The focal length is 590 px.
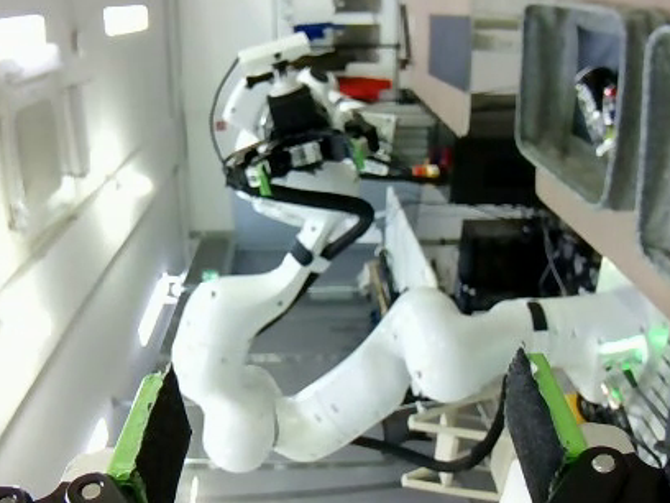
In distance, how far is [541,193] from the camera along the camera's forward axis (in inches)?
38.65

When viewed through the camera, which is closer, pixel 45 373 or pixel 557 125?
pixel 557 125

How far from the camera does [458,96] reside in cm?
192.3

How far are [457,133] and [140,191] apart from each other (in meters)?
3.341

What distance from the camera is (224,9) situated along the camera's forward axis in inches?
233.07

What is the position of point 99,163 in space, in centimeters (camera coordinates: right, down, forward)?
(-157.2, -57.7, 379.7)

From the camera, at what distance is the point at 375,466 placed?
3.734 m

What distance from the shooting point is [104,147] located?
3893 millimetres

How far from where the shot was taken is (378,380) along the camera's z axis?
0.858 meters

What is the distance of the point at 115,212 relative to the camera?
4.082 meters

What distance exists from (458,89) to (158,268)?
3918mm

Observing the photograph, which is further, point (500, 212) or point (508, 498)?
point (500, 212)

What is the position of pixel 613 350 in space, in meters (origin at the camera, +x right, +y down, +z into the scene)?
(0.430, 0.157, 0.859)

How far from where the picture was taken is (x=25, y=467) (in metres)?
2.523

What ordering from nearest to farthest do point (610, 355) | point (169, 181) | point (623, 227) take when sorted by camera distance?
1. point (623, 227)
2. point (610, 355)
3. point (169, 181)

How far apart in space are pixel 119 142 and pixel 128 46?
2.862 ft

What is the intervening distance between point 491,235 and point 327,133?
2.398 metres

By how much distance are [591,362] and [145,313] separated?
4350 millimetres

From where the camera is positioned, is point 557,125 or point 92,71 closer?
point 557,125

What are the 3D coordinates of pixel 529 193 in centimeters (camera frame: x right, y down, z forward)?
(66.5, -19.4, 198.4)

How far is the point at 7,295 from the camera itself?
2.477m

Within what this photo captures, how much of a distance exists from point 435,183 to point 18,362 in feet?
6.758

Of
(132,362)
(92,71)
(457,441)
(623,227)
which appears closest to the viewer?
(623,227)
